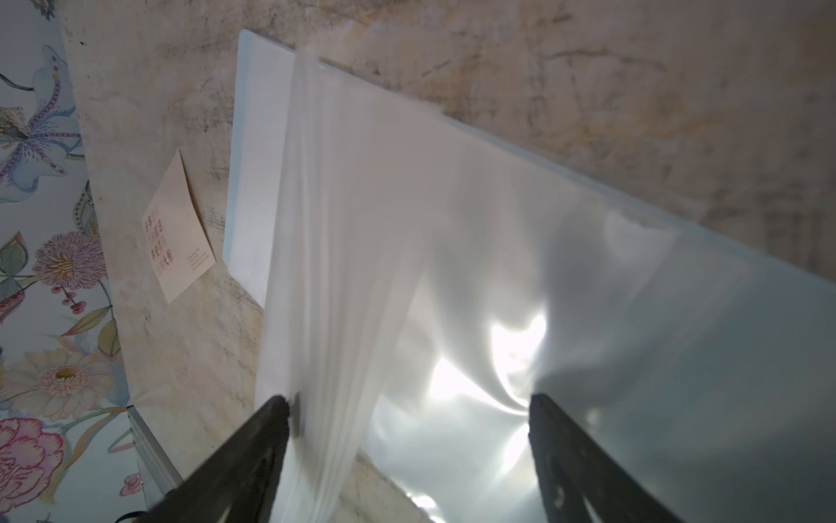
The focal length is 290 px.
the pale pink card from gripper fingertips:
271 millimeters
